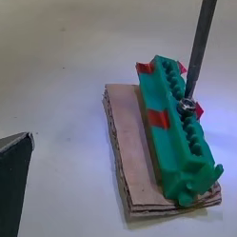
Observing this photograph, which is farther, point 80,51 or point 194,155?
point 80,51

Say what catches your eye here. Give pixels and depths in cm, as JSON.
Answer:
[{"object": "green block", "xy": [175, 128], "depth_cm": 10.1}]

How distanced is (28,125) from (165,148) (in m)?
0.048

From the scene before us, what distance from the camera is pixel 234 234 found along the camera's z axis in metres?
0.095

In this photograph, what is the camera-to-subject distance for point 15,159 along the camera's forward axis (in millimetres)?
89

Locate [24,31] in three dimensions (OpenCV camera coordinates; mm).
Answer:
(-41, -38, 165)

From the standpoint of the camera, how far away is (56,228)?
0.097 meters

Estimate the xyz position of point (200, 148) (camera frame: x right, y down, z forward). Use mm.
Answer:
(22, 8, 98)

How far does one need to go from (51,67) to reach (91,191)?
2.37 inches

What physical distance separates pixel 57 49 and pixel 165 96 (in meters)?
0.062

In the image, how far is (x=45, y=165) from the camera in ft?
0.366

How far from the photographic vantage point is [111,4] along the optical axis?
0.182 m

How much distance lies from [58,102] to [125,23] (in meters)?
0.058

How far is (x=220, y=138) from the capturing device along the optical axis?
117 mm

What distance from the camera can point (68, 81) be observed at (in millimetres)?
139

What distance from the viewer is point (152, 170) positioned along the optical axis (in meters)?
0.105

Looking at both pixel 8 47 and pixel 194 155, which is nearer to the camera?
pixel 194 155
